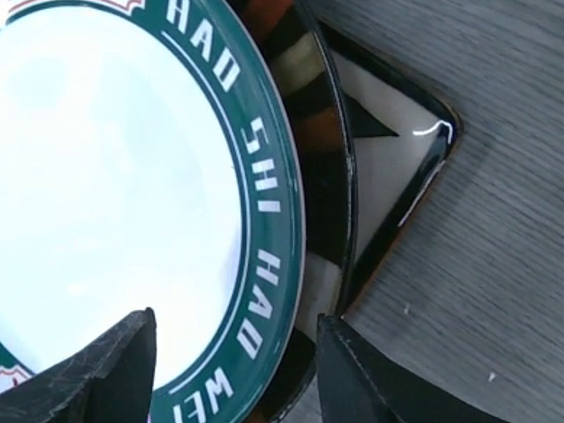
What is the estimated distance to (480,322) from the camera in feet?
0.611

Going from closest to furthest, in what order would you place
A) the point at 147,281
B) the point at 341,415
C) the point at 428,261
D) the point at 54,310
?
1. the point at 341,415
2. the point at 428,261
3. the point at 147,281
4. the point at 54,310

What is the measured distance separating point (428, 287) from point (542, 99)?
0.219 feet

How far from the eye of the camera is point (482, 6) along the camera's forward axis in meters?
0.178

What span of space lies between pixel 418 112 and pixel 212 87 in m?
0.062

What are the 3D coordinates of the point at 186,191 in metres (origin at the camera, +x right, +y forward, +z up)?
(-0.034, 0.199, 0.007)

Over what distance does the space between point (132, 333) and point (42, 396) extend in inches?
1.44

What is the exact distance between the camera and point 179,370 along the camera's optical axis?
19.9 centimetres

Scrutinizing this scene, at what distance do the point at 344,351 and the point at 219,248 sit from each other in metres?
0.091

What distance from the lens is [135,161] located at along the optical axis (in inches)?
8.15

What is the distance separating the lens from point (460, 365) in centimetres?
19.0

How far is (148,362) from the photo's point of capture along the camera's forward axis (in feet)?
0.442

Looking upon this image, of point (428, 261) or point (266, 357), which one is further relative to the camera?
point (428, 261)

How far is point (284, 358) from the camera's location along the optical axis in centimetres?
17.7

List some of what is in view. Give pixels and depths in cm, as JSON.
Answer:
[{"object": "green-rimmed white plate", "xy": [81, 171], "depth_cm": 21.8}, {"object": "dark-rimmed plate", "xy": [306, 129], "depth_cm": 16.8}, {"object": "square dark tray", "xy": [393, 151], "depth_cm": 17.5}]

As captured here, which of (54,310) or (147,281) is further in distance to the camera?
(54,310)

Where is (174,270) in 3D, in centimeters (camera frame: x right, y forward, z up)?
(-3.9, 20.5, -2.2)

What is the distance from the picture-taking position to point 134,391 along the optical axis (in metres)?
0.116
